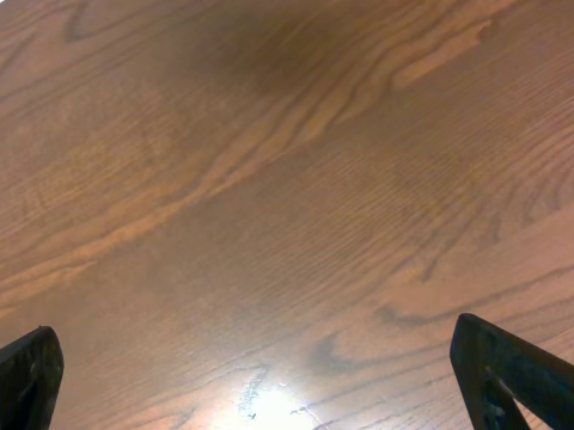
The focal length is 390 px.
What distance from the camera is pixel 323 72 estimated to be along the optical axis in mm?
418

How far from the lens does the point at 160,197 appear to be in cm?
40.9

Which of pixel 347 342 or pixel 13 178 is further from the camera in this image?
pixel 13 178

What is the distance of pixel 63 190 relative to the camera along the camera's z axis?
413 mm

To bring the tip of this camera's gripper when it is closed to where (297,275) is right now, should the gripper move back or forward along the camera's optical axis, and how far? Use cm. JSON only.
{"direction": "forward", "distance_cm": 30.1}

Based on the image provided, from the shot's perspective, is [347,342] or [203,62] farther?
[203,62]

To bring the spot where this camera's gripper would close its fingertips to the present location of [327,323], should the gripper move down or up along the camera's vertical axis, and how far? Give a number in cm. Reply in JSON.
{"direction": "down", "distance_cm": 7.2}

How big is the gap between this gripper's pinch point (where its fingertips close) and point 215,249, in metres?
0.313

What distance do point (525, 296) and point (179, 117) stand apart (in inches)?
15.31

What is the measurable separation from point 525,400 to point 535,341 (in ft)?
1.200

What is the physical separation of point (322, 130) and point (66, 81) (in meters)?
0.302

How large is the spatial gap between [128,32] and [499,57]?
1.317 ft

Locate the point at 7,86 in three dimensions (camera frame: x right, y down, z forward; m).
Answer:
(-0.334, -0.155, 0.429)

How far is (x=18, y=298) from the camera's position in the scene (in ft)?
1.315

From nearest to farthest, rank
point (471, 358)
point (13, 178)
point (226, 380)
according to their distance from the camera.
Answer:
point (471, 358) < point (226, 380) < point (13, 178)

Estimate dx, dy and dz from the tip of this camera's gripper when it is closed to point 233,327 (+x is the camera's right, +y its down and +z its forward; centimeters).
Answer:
(-4.5, 8.0, 29.7)

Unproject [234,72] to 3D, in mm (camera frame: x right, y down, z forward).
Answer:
(-58, -157, 422)

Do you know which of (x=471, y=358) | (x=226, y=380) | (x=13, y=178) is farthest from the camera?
(x=13, y=178)

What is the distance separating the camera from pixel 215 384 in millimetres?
385

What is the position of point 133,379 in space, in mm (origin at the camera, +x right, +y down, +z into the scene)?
(-160, 171, 388)

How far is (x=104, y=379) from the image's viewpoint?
0.389 m

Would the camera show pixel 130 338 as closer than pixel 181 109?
Yes

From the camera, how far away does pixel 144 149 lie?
1.362 feet

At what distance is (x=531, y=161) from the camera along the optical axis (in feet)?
1.312

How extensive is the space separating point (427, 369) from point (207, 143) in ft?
1.032

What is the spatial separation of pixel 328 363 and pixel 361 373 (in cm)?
3.3

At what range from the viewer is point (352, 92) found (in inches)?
16.34
